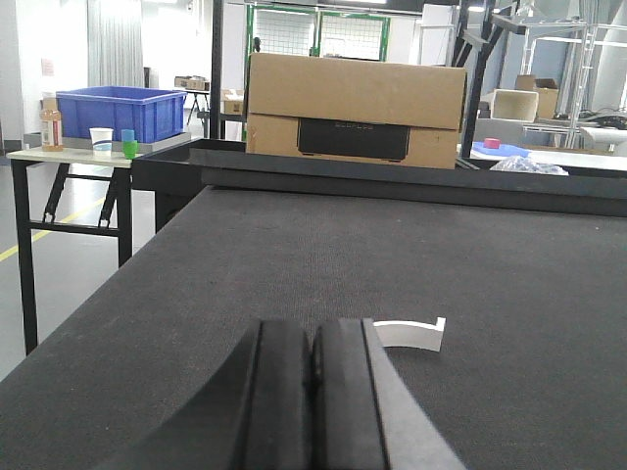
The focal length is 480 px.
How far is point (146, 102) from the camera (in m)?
1.55
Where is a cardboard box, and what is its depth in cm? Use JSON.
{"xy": [353, 102], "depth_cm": 100.7}
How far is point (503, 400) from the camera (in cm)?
39.3
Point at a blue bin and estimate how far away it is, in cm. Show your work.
Pixel: (122, 111)
Opposite edges: (58, 109), (182, 118)
Size in the image = √((182 - 58)² + (118 - 109)²) = 124 px
True size ≈ 43.0 cm
Depth = focal length × true size / size in the image = 480 × 43.0 / 124 = 166.5 cm
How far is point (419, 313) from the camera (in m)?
0.53
